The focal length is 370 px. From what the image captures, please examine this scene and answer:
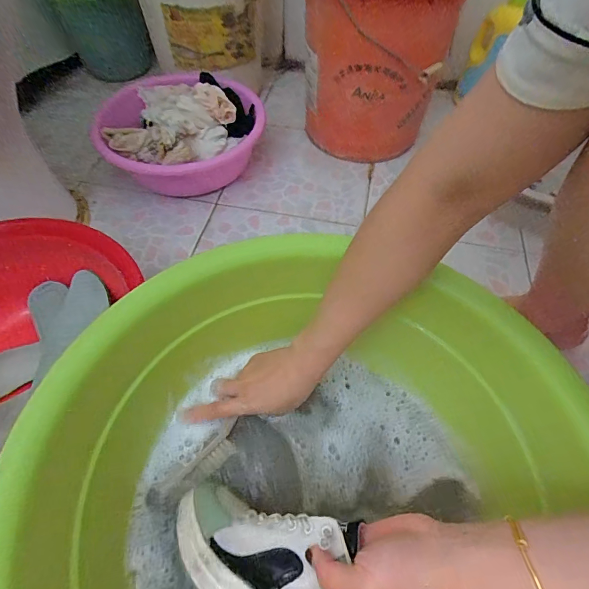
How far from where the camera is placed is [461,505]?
0.404m

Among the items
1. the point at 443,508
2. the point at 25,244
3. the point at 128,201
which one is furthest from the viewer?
the point at 128,201

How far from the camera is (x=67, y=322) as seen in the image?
1.760ft

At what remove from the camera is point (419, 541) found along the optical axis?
26.9cm

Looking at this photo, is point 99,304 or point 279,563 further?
point 99,304

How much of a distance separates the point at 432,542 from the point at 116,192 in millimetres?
761

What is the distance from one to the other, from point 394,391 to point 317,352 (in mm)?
158

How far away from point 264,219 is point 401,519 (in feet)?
1.791

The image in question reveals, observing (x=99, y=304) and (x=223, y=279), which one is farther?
(x=99, y=304)

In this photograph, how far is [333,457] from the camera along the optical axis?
0.447m

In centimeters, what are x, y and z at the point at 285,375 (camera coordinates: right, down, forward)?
(-1.0, 9.1, 41.5)

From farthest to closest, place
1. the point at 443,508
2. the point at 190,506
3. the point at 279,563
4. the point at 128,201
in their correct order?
the point at 128,201 > the point at 443,508 > the point at 190,506 > the point at 279,563

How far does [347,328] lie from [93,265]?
0.377 metres

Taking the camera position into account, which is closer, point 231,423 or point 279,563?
point 279,563

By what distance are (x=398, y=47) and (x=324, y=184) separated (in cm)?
26.6

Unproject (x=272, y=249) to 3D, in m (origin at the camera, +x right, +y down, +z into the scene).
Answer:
(-0.025, -0.050, 0.417)

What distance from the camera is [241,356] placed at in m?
0.491

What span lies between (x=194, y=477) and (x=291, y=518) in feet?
0.464

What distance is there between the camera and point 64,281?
0.554m

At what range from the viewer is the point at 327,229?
0.719m

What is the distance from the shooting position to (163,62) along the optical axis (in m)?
0.887

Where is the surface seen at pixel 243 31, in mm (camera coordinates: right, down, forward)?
(-110, -566, 801)

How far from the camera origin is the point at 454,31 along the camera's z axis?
2.227 feet
